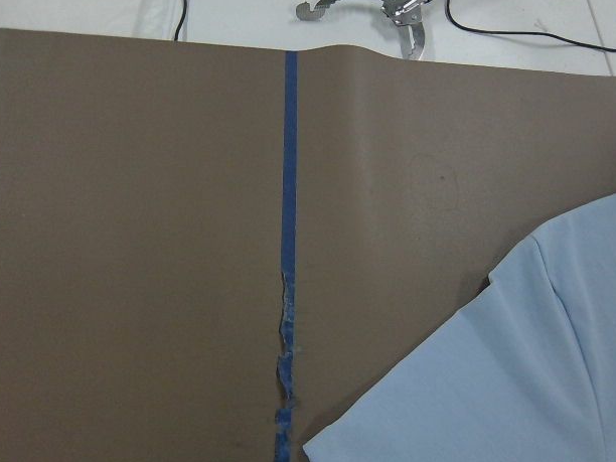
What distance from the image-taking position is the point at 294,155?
0.363 meters

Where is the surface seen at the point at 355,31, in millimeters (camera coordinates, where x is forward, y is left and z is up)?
(559, -57, 237)

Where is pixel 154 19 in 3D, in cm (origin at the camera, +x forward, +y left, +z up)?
(53.1, 17.4, 24.0)

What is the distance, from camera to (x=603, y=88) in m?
0.427

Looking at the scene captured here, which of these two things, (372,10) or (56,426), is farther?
(372,10)

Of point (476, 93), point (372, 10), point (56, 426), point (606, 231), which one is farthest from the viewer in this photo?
point (372, 10)

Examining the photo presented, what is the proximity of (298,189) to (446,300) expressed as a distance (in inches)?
5.27

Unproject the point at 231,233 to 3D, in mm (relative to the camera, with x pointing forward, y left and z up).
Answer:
(332, 55, -1)

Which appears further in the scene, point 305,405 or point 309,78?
point 309,78

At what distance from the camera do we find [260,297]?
31.7cm

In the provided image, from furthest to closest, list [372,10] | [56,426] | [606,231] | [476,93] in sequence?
1. [372,10]
2. [476,93]
3. [606,231]
4. [56,426]

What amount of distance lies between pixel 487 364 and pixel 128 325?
9.40 inches

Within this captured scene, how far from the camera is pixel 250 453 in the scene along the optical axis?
27.9cm

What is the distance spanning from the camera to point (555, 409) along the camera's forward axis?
0.308 m

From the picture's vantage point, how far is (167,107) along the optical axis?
36.7 centimetres

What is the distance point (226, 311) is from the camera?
310 millimetres

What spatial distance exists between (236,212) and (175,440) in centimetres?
15.3

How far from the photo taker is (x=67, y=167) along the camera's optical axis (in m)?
0.337

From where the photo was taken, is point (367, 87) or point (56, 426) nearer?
point (56, 426)

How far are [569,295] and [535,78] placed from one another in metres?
0.203

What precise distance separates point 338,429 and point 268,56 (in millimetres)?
295

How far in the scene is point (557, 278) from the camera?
0.344 meters

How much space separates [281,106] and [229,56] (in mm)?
64
